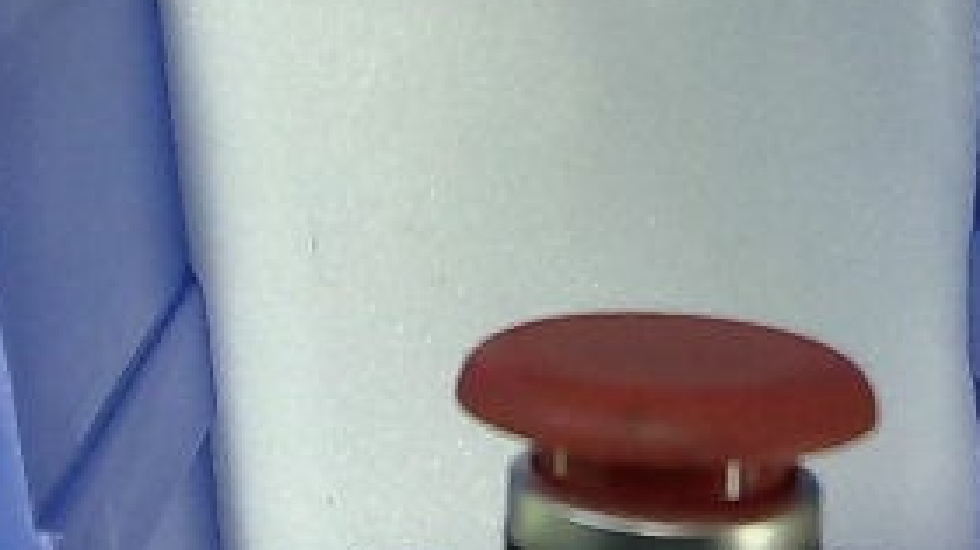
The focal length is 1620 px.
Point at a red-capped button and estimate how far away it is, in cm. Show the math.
Pixel: (642, 411)
Opposite edges: (477, 413), (873, 413)
Size in pixels = 873 − 477 = 396 px
True size ≈ 3.8 cm
Distance = focal length × true size / size in pixels = 1620 × 3.8 / 396 = 15.5 cm
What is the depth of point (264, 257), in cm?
35.3
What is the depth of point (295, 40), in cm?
34.2
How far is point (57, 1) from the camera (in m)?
0.28
